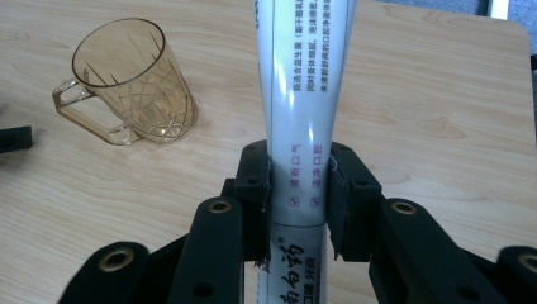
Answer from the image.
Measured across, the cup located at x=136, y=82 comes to 10 cm.
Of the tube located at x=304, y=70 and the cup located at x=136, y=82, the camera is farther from the cup.
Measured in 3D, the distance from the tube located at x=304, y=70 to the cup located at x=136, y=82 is 18 cm.
